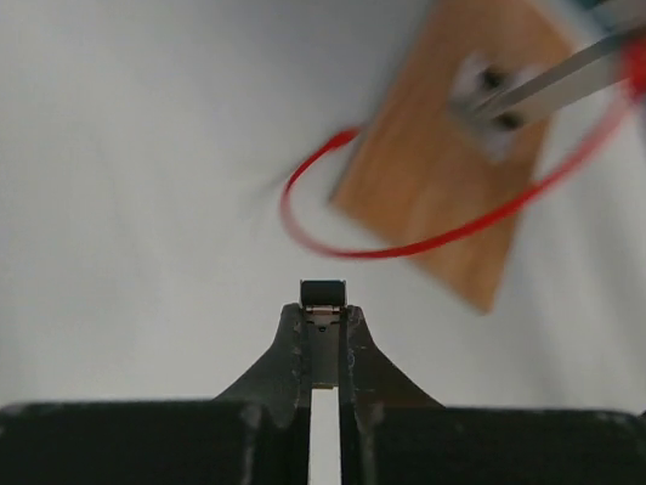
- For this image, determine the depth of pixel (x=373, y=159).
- The depth is 47.5 cm.
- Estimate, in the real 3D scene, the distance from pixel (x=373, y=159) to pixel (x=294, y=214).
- Just about 10.3 cm.
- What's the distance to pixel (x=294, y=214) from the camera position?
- Roughly 43.5 cm.
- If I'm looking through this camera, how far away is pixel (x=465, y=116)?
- Around 53.9 cm.
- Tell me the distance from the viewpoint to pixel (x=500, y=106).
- 49.1 cm from the camera.
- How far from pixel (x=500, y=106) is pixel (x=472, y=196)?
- Around 9.8 cm, point to point.
